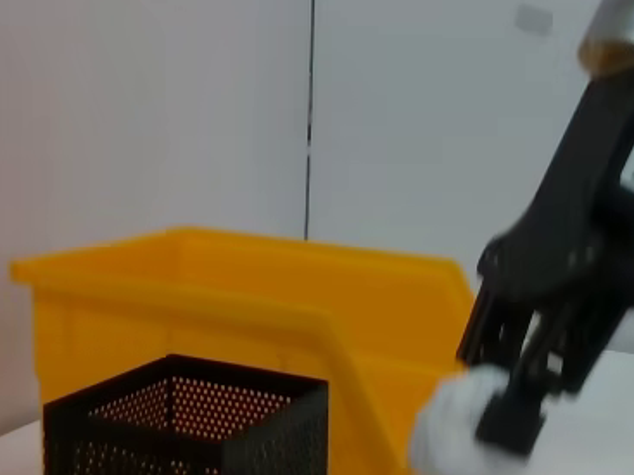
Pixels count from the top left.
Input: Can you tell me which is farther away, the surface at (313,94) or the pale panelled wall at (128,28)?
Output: the surface at (313,94)
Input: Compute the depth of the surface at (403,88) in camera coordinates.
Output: 88.4 cm
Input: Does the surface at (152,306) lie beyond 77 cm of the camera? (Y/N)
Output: N
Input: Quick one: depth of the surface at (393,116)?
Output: 89.1 cm
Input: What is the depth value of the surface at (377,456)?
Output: 43.5 cm
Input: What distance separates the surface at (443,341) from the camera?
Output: 55.1 cm
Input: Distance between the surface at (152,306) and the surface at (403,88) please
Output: 45.5 cm
